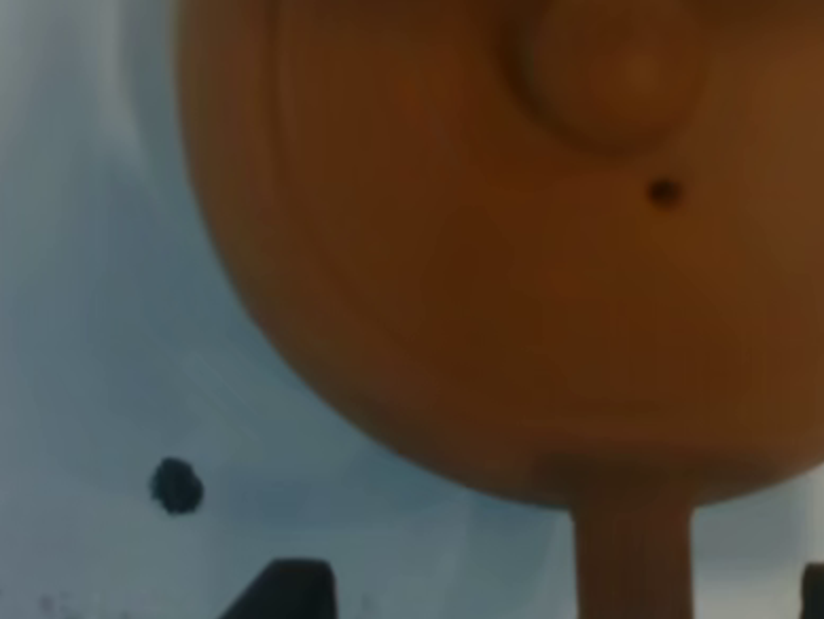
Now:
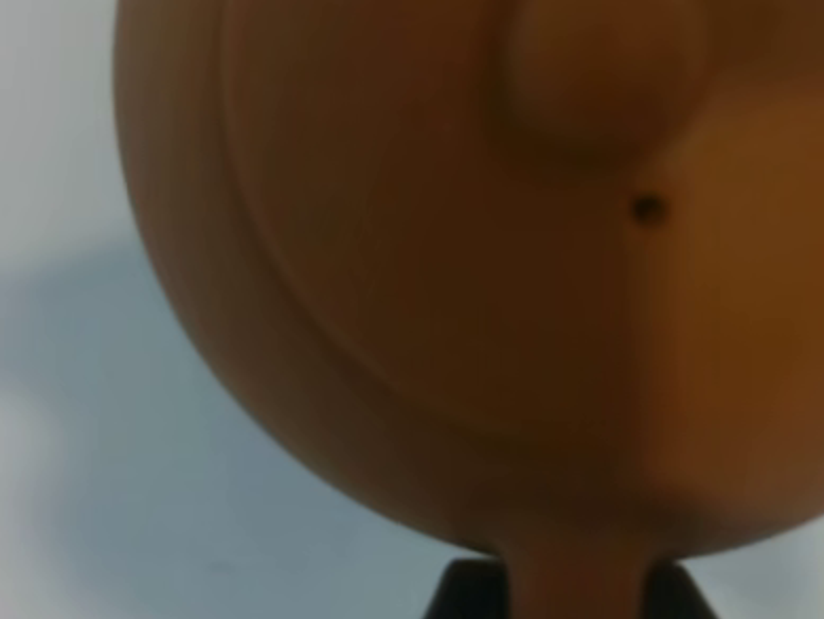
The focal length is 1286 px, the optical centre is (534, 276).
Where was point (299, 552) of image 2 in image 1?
out of view
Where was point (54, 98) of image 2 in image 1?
out of view
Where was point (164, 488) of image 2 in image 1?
out of view
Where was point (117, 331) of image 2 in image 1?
out of view
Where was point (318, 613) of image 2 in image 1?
out of view
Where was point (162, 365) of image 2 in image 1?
out of view
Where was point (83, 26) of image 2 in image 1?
out of view
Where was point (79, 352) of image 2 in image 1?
out of view
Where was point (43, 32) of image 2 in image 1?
out of view
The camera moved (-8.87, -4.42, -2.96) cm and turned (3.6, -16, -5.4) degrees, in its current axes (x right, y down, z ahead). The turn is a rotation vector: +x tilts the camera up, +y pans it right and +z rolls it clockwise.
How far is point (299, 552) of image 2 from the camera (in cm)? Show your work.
Match in image 1: out of view, so can't triangulate
Estimated depth ~ 25.9 cm
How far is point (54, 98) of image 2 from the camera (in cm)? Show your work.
Match in image 1: out of view, so can't triangulate
Estimated depth ~ 27.1 cm
